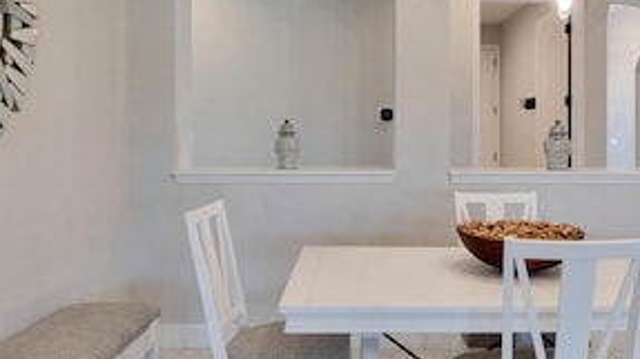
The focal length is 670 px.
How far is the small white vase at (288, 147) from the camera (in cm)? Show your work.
Edge pixels: (287, 117), (287, 170)
Actual size ≈ 29.5 cm
Size in the image = 170 − 117 = 53 px
Distance = focal length × actual size ÷ size in the image = 670 × 29.5 ÷ 53 = 372.9 cm
